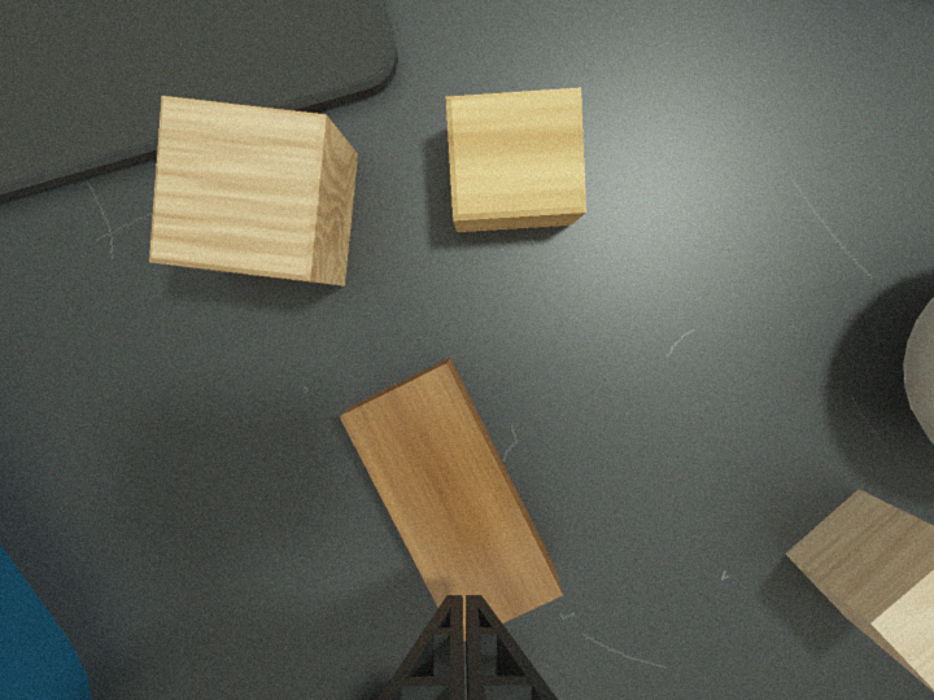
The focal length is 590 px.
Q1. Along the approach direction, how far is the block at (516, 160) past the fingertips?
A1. Around 1.6 cm forward.

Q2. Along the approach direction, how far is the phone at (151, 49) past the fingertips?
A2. Around 3.8 cm forward.

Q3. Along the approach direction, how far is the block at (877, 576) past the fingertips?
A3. Around 1.0 cm forward.

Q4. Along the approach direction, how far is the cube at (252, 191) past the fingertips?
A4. Around 0.6 cm forward.

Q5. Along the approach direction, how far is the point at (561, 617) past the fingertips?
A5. Around 4.3 cm forward.

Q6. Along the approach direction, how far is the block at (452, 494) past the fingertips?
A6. Around 2.5 cm forward.

